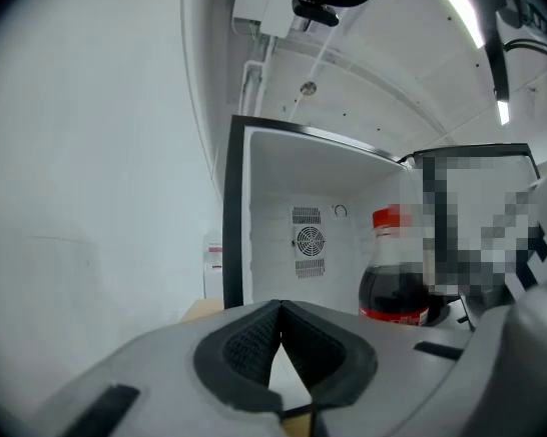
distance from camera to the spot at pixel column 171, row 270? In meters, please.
0.700 meters.

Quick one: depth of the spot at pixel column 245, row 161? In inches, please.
7.4 inches.

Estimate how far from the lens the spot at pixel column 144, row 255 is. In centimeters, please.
46.7 centimeters.

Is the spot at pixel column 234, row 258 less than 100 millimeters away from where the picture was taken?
No.

